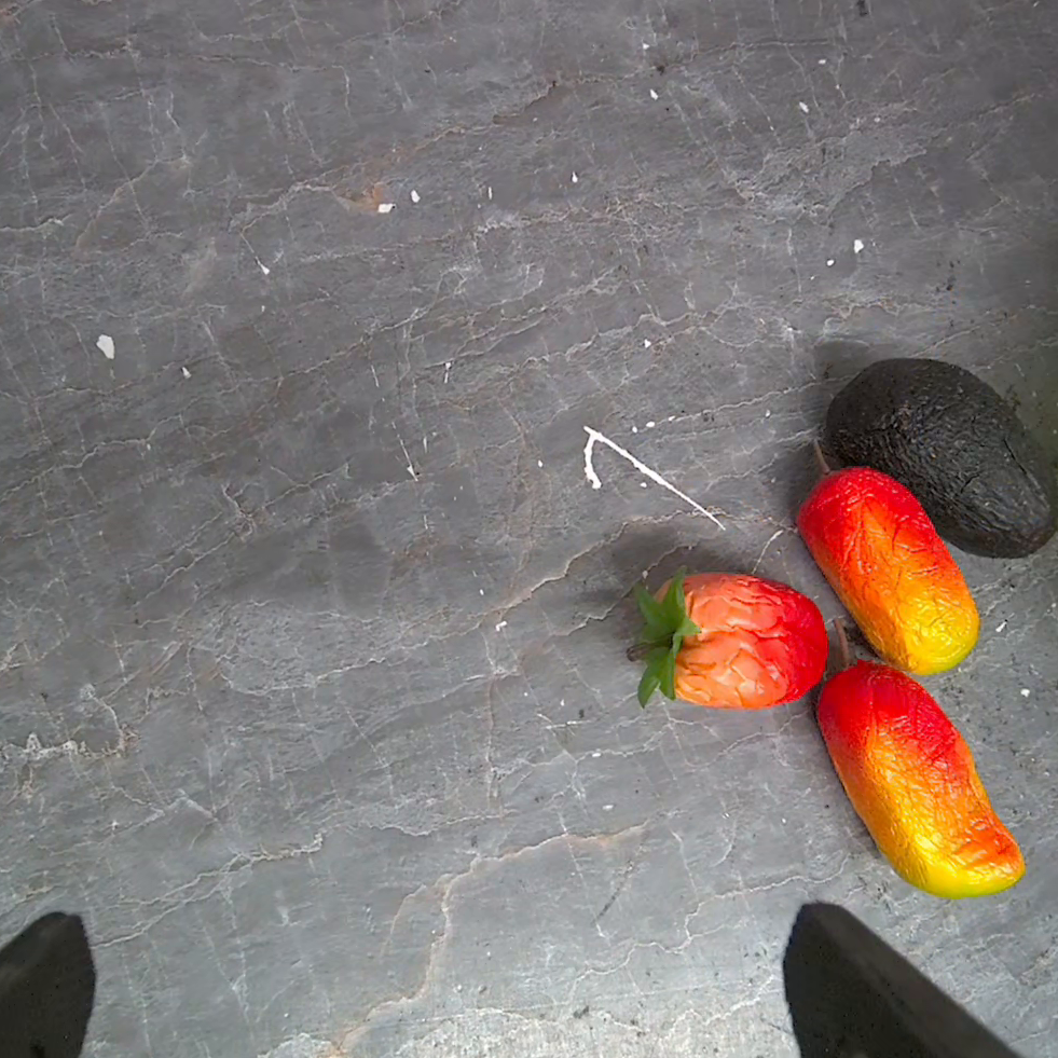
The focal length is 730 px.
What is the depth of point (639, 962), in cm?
27.0
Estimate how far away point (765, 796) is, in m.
0.28
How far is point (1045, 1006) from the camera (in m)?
0.28
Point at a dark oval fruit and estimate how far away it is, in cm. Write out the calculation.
Position in the image: (921, 425)
Edges: (920, 501), (993, 391)
Span in pixels = √((993 - 920)² + (501 - 391)²) = 132 px
Actual span ≈ 5.1 cm
Depth = focal length × actual span / span in pixels = 730 × 5.1 / 132 = 28.2 cm
